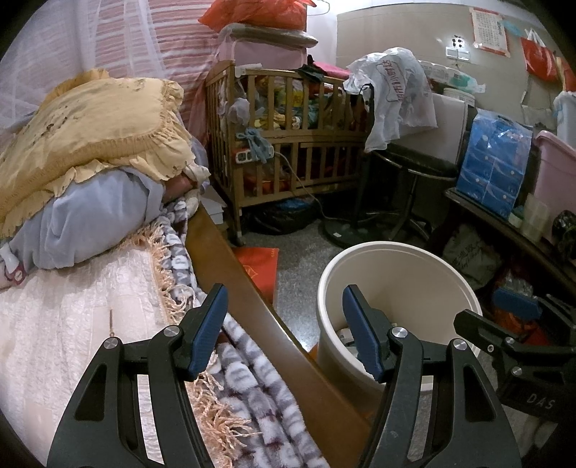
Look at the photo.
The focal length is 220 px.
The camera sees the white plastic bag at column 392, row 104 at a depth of 72 centimeters.
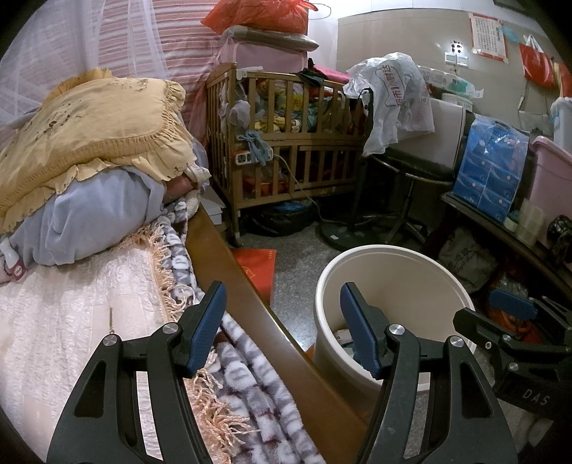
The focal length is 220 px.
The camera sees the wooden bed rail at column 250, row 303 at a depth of 26 centimeters.
